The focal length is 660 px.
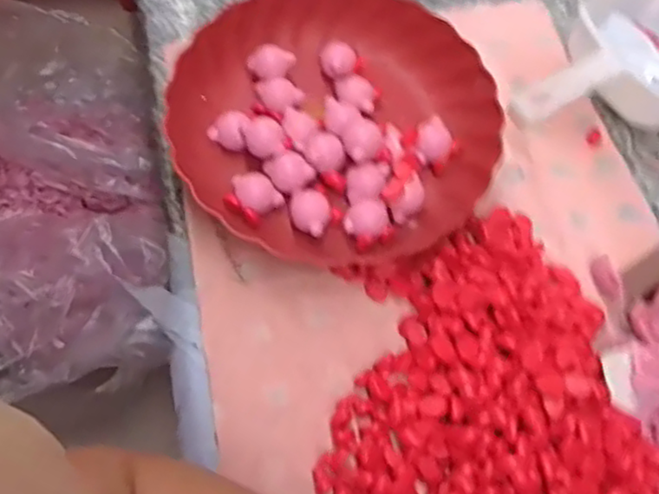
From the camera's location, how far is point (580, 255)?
0.51 meters

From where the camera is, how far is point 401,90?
0.54 meters

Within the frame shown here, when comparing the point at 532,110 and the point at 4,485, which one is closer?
the point at 4,485

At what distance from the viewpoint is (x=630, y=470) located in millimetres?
417

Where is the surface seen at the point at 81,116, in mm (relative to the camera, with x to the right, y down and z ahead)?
(-429, -225, 1093)

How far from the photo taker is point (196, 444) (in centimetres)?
43.0

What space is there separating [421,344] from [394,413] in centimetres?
5.3

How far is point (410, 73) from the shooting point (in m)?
0.54

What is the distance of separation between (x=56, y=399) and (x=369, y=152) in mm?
700

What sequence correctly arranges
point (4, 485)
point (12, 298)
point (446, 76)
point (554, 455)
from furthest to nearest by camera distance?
point (12, 298) → point (446, 76) → point (554, 455) → point (4, 485)

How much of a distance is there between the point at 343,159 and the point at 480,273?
0.12m

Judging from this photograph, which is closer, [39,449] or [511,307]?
[39,449]

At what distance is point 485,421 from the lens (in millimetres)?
421

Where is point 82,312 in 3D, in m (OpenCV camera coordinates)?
(-0.367, 0.097, 0.970)

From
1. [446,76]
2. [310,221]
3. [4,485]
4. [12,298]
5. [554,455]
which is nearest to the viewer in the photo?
[4,485]

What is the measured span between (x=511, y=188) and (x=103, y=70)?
856 millimetres

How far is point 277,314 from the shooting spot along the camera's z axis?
1.528 feet

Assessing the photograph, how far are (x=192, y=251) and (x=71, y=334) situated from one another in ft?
1.90

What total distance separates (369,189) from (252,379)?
0.16m

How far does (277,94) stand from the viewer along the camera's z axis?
0.51m

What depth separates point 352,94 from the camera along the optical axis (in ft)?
1.69

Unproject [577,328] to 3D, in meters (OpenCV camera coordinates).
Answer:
(0.165, 0.052, 0.475)

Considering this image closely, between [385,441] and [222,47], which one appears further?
[222,47]
